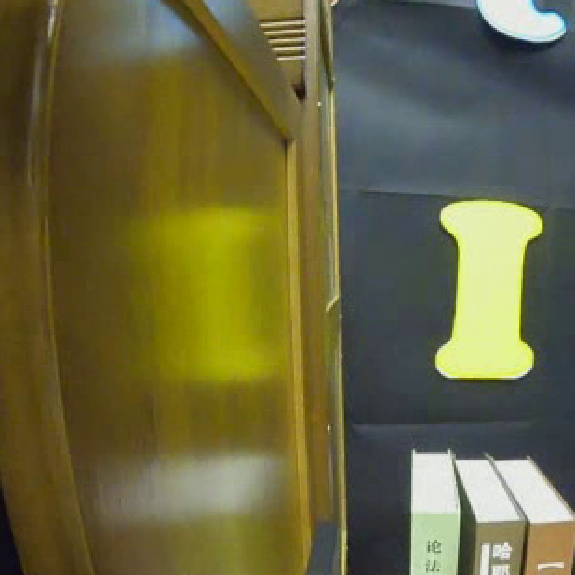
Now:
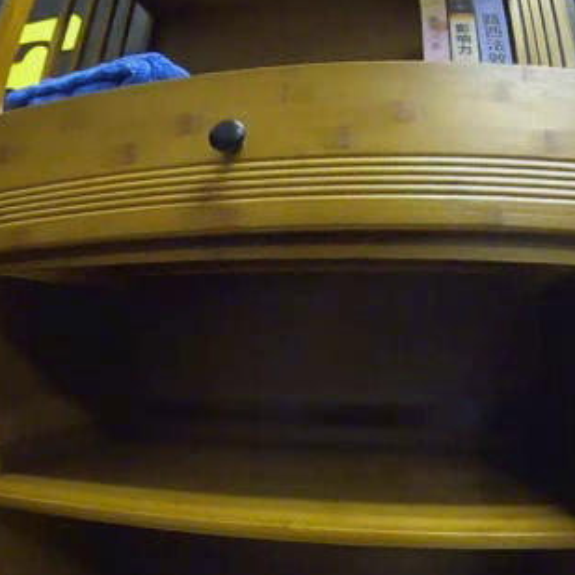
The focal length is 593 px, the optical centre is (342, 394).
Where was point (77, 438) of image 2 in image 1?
out of view
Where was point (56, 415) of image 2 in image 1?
out of view
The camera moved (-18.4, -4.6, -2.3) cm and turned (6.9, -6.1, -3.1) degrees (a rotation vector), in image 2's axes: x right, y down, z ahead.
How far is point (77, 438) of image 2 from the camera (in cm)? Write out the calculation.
In image 1: out of view, so can't triangulate
Depth by eye ≈ 65.9 cm
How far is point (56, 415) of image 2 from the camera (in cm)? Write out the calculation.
In image 1: out of view, so can't triangulate
Depth by eye ≈ 62.1 cm
